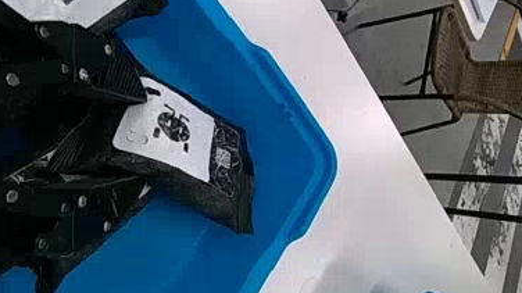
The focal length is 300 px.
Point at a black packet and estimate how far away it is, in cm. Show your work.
Position in the image: (211, 185)
Opposite edges: (154, 186), (184, 95)
Size in pixels = √((184 - 154)² + (186 - 95)²) = 96 px
True size ≈ 6.6 cm
Distance = focal length × true size / size in pixels = 300 × 6.6 / 96 = 20.6 cm
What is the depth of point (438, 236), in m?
0.493
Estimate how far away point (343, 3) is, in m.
1.620
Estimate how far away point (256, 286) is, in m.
0.205
